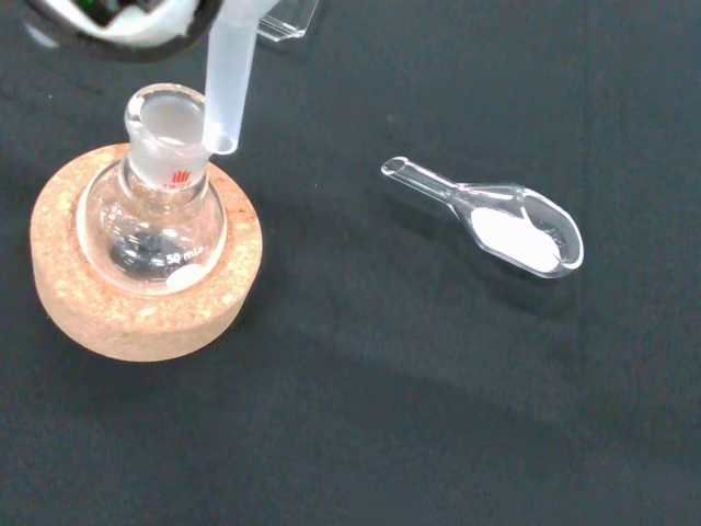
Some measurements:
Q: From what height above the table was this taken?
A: It's 9.6 in up.
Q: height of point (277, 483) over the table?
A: Its height is 0.0 in.
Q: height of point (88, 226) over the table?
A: Its height is 1.4 in.
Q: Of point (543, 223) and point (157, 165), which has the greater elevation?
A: Point (157, 165) is higher.
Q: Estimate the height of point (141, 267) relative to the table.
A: It's 1.4 in up.
